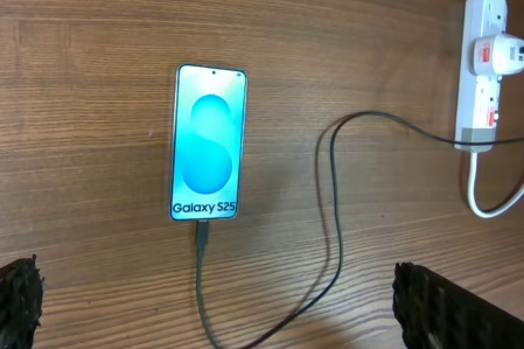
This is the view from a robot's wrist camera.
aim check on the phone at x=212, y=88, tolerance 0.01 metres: no
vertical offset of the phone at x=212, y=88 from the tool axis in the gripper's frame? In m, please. 0.034 down
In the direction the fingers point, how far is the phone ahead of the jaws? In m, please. 0.274
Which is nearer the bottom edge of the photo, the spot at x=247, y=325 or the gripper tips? the spot at x=247, y=325
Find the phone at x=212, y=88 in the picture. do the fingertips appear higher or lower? lower
